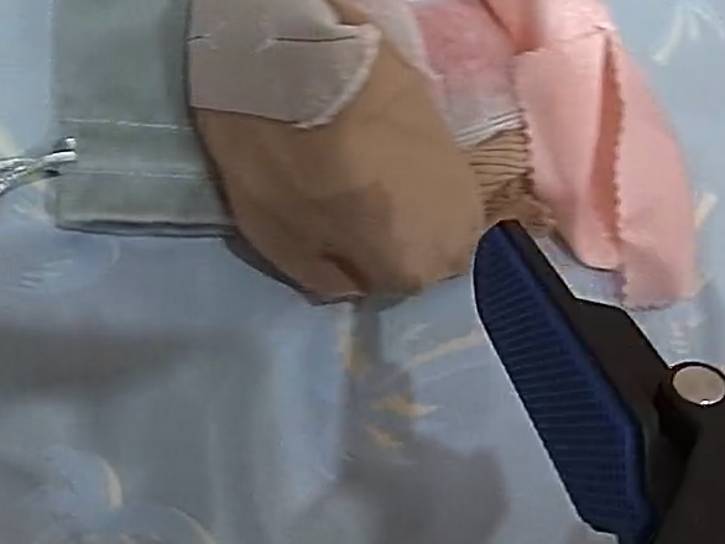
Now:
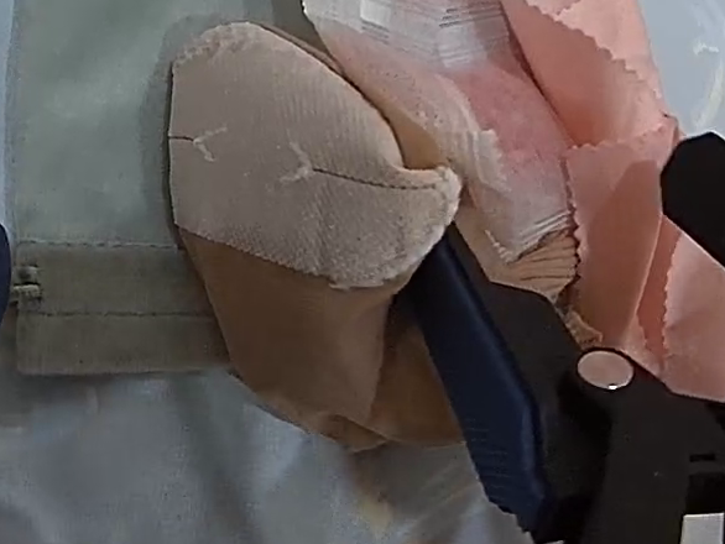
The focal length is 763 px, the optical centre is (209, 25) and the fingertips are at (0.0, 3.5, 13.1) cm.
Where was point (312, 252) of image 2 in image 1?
[281, 103]
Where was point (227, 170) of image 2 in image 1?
[223, 53]
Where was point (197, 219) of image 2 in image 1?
[203, 96]
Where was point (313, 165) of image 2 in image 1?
[276, 35]
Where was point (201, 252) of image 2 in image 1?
[200, 122]
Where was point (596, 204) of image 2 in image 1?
[543, 106]
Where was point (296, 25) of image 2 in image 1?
out of view
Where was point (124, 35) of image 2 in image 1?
out of view
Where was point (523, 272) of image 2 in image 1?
[478, 158]
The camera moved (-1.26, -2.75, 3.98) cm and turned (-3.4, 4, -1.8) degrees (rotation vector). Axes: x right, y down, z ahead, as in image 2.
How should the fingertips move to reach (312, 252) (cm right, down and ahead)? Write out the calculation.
In image 1: (281, 103)
Lens distortion: small
Corrected for the turn = (281, 103) rotated by (3.4, -4, 1.8) degrees = (226, 59)
Disparity in y = 59 - 252 = -193 px
Pixels from centre = 59 - 25 = 34 px
Depth = (focal length * move down - pixels from centre * move ahead) / disparity = (763 * (-2.75) - 34 * 3.98) / (-193) = (-2098.25 - 135.32) / (-193) = -2233.57 / (-193) = 11.6 cm
Right of the camera: about 1.6 cm
Down from the camera: about 3.6 cm
From the fingertips = (right, down, depth) - fingertips = (1.6, 3.6, 11.6) - (0.0, 3.5, 13.1) = (1.6, 0.1, -1.5) cm
Between the fingers? yes
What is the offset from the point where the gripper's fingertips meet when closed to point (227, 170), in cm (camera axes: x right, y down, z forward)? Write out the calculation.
In image 1: (223, 53)
Lens distortion: small
Corrected for the turn = (223, 53) rotated by (3.4, -4, 1.8) degrees = (170, 7)
Disparity in y = 7 - 170 = -163 px
Pixels from centre = 7 - 25 = -18 px
Depth = (focal length * move down - pixels from centre * move ahead) / disparity = (763 * (-2.75) - (-18) * 3.98) / (-163) = (-2098.25 - (-71.64)) / (-163) = -2026.61 / (-163) = 12.4 cm
Right of the camera = (x - centre x) * depth / focal length = (227 - 209) * 12.4 / 763 = 0.3 cm
Down from the camera = (y - centre y) * depth / focal length = (170 - 25) * 12.4 / 763 = 2.4 cm
From the fingertips = (right, down, depth) - fingertips = (0.3, 2.4, 12.4) - (0.0, 3.5, 13.1) = (0.3, -1.1, -0.7) cm
Between the fingers? maybe
